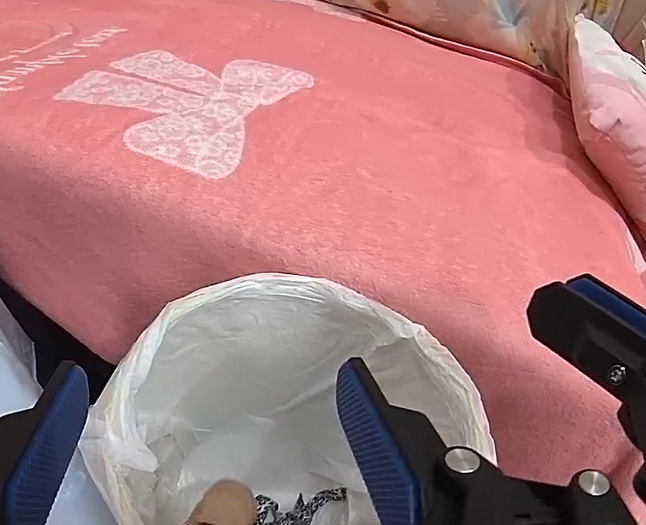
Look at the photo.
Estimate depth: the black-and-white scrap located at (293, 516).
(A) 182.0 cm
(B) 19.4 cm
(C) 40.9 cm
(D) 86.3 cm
(C)
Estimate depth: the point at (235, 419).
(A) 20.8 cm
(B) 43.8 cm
(B)
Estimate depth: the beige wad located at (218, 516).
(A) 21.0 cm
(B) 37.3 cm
(B)
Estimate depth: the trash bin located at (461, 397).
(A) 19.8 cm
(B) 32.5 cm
(B)
